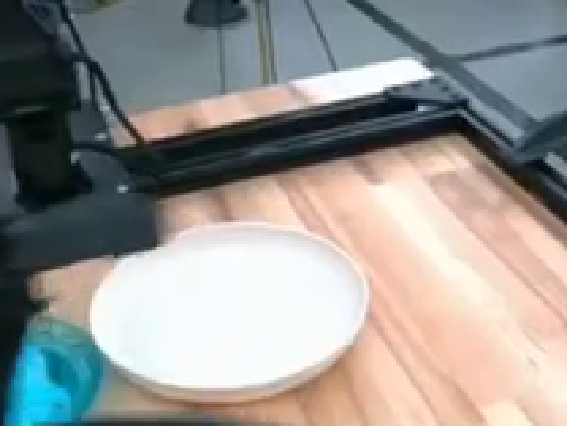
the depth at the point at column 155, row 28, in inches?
Roughly 137.1 in
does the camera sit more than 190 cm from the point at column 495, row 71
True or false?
True
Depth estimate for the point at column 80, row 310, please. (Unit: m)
Roughly 0.612 m
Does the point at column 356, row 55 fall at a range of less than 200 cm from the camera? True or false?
False
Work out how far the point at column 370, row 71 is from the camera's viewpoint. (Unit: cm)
Roughly 91.8 cm
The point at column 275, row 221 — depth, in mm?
Roughly 703 mm
